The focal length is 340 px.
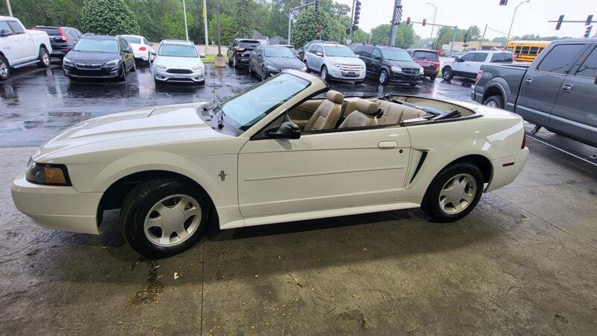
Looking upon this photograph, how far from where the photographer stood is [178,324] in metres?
2.27

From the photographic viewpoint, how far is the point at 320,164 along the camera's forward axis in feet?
9.61

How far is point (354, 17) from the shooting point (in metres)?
26.4

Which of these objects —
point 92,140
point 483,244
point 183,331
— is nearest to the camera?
point 183,331

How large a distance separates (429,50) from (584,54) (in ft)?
49.0

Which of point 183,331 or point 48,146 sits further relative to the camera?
point 48,146

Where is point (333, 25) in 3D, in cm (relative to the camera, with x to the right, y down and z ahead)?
(542, -2206, 5250)

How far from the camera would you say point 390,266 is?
9.79ft

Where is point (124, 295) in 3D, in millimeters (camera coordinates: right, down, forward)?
(-1271, 928, 2469)

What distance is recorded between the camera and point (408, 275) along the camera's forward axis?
9.46 ft

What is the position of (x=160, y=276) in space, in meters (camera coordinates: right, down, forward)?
(-1.09, 0.85, 2.68)

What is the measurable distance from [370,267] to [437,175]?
1.22 metres

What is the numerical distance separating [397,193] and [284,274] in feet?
4.50

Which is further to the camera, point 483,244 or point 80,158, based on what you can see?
point 483,244

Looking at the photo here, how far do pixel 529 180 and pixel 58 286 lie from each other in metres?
5.97

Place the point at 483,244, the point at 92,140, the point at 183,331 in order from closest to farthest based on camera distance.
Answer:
the point at 183,331
the point at 92,140
the point at 483,244

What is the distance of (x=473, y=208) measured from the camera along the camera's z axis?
3891mm

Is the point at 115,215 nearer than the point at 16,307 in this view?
No

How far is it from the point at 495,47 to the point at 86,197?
6215 centimetres

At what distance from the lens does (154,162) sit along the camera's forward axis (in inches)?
100

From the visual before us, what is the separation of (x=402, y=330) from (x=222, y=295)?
131cm

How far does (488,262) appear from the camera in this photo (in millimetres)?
3139

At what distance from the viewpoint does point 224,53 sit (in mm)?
33688
